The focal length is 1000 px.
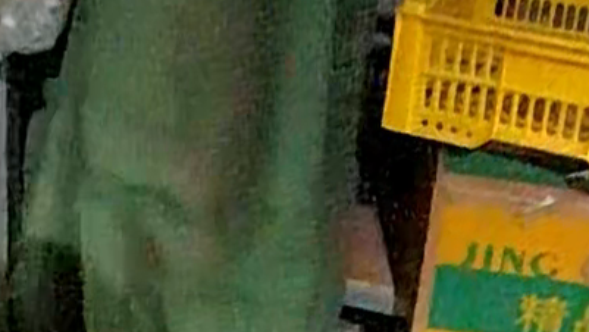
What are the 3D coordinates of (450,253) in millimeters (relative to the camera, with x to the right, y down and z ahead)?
(173, 97, 1116)

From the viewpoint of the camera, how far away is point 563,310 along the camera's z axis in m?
1.128

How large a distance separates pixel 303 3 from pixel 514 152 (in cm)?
38.1

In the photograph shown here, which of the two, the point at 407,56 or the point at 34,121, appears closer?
the point at 407,56

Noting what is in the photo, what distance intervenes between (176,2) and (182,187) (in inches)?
11.98

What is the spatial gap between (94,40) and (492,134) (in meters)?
0.427

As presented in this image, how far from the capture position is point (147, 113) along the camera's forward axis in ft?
3.864

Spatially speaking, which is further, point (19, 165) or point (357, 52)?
point (357, 52)

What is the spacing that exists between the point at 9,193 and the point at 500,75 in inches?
25.00

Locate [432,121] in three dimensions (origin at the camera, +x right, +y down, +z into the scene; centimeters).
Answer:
(14.3, -4.6, 103.4)

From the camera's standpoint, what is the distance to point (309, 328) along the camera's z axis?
4.259 feet

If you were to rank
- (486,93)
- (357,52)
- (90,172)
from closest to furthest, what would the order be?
(486,93)
(90,172)
(357,52)

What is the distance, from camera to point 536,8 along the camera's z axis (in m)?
1.492

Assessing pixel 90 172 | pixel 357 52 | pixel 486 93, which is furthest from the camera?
pixel 357 52

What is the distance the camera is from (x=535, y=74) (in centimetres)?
107.1

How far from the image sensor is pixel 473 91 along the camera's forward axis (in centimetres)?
110.1

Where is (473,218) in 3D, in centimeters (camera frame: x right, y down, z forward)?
(19.5, 5.7, 108.9)

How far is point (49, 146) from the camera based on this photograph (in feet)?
3.997

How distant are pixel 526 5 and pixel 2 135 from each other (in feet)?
2.530

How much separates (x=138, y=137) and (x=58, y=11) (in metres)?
0.188

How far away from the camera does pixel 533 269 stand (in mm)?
1108

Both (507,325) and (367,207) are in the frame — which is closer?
(507,325)

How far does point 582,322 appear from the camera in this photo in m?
1.128
